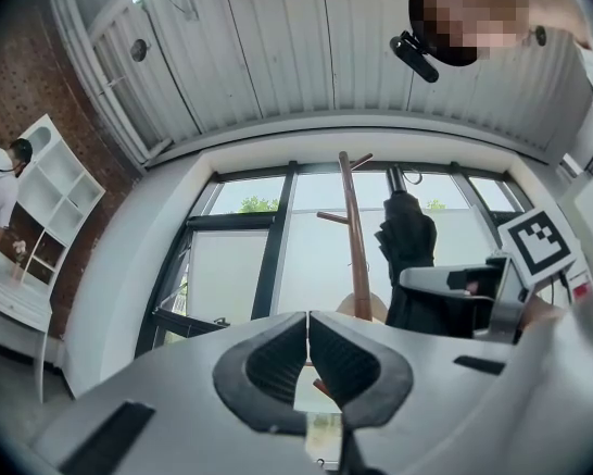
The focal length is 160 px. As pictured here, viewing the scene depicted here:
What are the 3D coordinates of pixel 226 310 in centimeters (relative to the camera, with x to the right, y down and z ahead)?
(-50.8, 53.0, 109.7)

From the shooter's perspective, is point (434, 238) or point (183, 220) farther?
point (183, 220)

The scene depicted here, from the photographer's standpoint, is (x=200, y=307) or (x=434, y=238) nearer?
(x=434, y=238)

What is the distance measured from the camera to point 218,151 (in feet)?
4.75

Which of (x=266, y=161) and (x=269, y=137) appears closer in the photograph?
(x=269, y=137)

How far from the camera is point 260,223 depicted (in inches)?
46.15

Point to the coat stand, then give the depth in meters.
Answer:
[353,244], 0.357 meters

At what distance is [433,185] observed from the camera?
1188 mm

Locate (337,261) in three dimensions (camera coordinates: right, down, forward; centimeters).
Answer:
(25.8, 15.4, 101.6)

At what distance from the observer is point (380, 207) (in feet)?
3.81

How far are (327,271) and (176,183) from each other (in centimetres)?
149.5

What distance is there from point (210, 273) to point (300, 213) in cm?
87.0

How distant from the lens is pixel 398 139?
1.12 metres

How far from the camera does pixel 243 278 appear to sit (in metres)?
1.16

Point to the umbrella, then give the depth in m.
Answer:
(405,244), 0.193 m

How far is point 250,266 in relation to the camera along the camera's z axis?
1.18m

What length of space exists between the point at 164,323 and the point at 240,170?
5.072 feet

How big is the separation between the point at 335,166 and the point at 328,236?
0.75 m

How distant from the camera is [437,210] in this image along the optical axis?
1.03m
